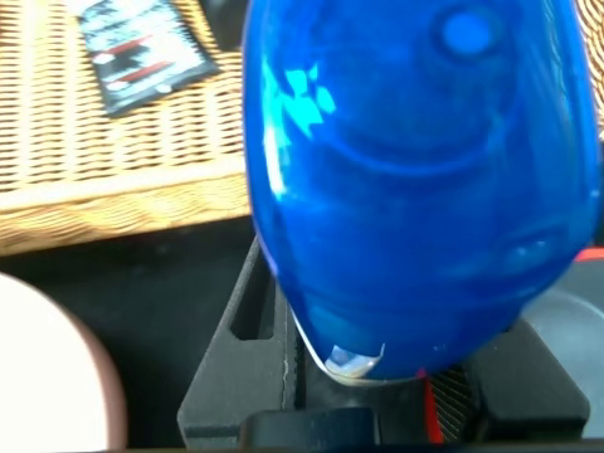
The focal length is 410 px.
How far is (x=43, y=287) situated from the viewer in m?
0.236

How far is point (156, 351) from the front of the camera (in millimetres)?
224

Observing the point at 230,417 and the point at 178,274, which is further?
the point at 178,274

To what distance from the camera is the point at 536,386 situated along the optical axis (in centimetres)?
7.0

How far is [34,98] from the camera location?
0.869ft

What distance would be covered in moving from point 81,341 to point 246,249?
0.102 meters

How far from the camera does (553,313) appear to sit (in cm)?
23.0

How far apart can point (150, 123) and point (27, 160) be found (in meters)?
0.076

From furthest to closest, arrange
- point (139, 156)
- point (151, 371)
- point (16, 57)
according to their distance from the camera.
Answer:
1. point (16, 57)
2. point (139, 156)
3. point (151, 371)

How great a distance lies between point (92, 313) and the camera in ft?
0.758

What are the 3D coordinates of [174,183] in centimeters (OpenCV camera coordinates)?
(-5.7, -1.9, 18.4)

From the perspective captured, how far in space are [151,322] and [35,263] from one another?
7.8 cm

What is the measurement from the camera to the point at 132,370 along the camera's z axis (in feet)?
0.726

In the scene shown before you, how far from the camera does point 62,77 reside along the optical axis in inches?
10.61

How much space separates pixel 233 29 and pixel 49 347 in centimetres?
20.4

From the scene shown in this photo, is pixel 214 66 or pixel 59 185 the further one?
pixel 214 66

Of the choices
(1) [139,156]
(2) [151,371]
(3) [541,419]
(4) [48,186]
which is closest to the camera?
(3) [541,419]

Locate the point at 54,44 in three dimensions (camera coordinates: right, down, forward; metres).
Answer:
(-0.165, -0.122, 0.276)

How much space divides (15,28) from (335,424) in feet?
1.105

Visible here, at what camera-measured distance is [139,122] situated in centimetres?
25.9

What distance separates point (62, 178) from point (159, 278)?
0.087m

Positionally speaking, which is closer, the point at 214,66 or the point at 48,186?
the point at 48,186

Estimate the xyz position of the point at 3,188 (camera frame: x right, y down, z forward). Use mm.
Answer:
(-177, -23, 246)
